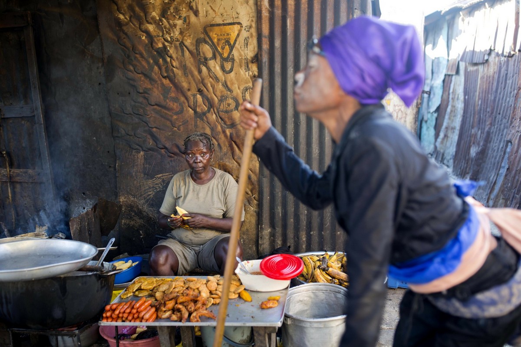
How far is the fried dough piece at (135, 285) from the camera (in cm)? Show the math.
Edge pixels: (128, 291), (143, 277)
Real span ≈ 18.3 cm
Span in the image = √((143 − 128)² + (291 − 277)²) = 21 px
Focal length ≈ 370 px
Distance from the camera = focal length × real span / span in the image = 370 × 18.3 / 21 = 322.4 cm
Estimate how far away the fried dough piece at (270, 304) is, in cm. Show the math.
Edge pixels: (260, 305), (278, 302)
Real span ≈ 14.2 cm
Span in the image = √((278 − 260)² + (305 − 302)²) = 18 px
Distance from the camera = focal length × real span / span in the image = 370 × 14.2 / 18 = 291.9 cm
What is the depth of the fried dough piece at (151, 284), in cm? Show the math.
Edge pixels: (142, 289), (158, 278)
Real span ≈ 17.3 cm
Span in the image = √((158 − 142)² + (289 − 278)²) = 19 px
Distance from the camera = focal length × real span / span in the image = 370 × 17.3 / 19 = 336.9 cm
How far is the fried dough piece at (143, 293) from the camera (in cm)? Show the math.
Edge pixels: (134, 293), (150, 293)
Real span ≈ 13.8 cm
Span in the image = 150 − 134 = 16 px
Distance from the camera = focal length × real span / span in the image = 370 × 13.8 / 16 = 319.1 cm
